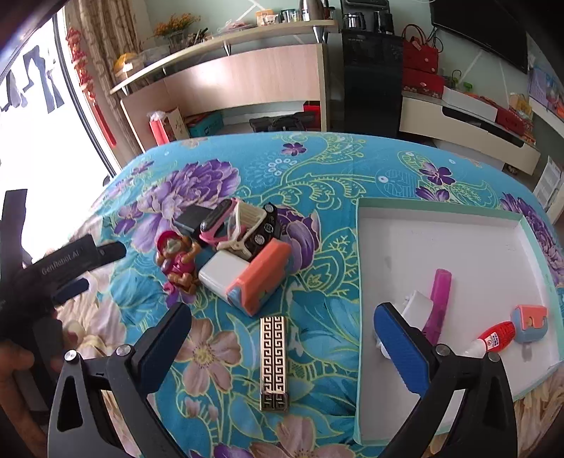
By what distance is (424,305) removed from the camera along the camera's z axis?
12.2cm

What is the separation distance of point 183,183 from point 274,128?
2.749 feet

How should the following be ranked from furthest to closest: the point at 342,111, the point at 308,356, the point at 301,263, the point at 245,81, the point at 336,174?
the point at 342,111
the point at 245,81
the point at 336,174
the point at 301,263
the point at 308,356

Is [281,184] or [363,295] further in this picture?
[281,184]

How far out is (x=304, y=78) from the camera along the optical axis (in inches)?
41.03

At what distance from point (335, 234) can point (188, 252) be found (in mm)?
160

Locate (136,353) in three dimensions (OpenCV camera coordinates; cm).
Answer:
(-5.5, 4.2, 6.1)

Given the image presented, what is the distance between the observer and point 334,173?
0.963 feet

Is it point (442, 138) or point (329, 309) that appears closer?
point (329, 309)

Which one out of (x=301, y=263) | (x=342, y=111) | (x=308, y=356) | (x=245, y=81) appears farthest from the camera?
(x=342, y=111)

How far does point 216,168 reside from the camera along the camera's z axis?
0.351m

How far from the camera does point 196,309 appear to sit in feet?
0.643

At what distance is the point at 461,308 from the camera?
0.489 ft

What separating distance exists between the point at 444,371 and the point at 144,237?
0.347m

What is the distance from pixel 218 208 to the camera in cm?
22.0

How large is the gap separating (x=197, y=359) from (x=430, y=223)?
292 millimetres

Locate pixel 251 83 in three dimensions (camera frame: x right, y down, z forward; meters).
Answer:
(-0.194, -1.046, 1.130)

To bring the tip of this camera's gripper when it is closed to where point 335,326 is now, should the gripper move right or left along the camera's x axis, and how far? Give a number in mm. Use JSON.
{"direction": "right", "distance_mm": 46}

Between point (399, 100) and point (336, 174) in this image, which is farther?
point (399, 100)

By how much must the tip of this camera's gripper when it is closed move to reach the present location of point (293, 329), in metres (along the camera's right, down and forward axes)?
(0.010, 0.038, 0.046)

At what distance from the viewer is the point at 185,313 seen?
0.320ft

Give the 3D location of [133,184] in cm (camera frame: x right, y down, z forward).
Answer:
(-32.1, -12.7, 38.0)

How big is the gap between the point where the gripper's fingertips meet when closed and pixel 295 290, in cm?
7.2

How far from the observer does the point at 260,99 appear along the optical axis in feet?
4.016

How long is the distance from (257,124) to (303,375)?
4.335 feet

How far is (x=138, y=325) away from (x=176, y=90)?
1742 mm

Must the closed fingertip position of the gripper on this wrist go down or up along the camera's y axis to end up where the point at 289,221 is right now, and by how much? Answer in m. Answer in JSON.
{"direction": "up", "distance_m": 0.062}
